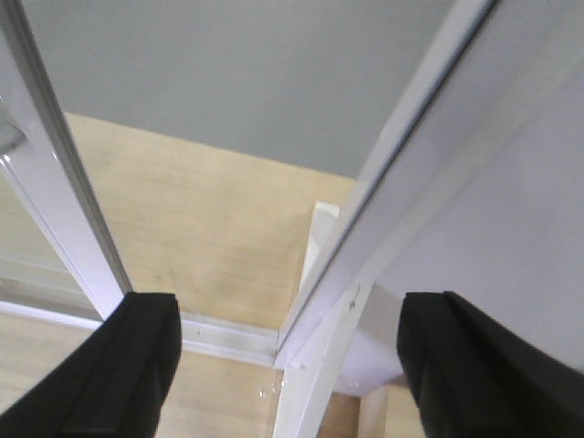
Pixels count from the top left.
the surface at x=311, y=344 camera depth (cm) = 75
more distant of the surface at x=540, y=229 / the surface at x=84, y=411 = surface at x=540, y=229
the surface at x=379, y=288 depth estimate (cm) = 56
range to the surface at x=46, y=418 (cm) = 8
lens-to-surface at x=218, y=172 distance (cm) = 128
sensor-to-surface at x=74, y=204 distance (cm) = 52
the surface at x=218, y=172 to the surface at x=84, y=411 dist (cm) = 121
